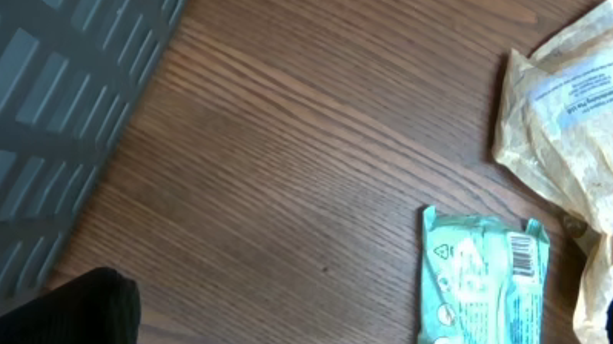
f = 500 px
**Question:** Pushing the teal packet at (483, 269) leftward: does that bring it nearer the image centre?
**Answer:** yes

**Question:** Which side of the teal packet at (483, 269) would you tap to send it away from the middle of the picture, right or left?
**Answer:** left

